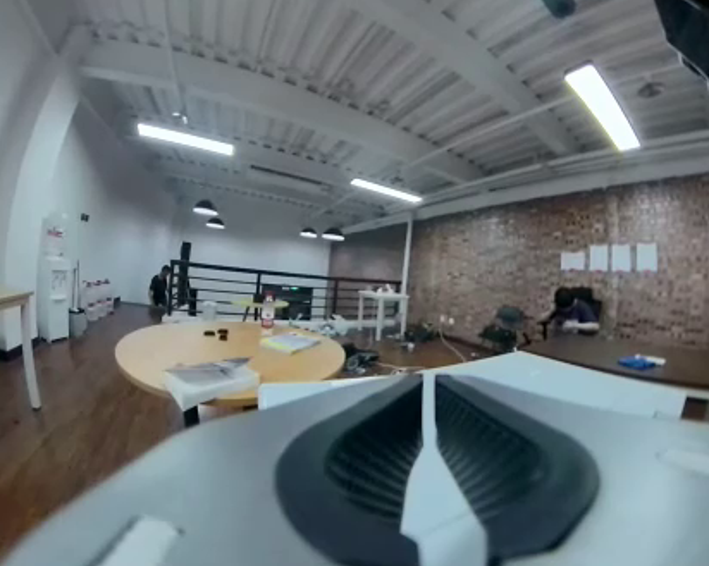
Is the point at [558, 214] less than 4 m from the camera? Yes or no?
=> yes
Identify whichever of the point at [480, 11] and the point at [327, 255] lies farther from the camera.
=> point at [327, 255]
Checking: how far is the point at [329, 229] from my camera right now, in metres? Leave out the unit.
=> 4.79
Of the two, the point at [537, 217] and the point at [604, 250], which is closest to the camera?
=> point at [604, 250]
What distance is the point at [400, 152] from the camera at, in metres? Leave out the unit.
=> 2.82
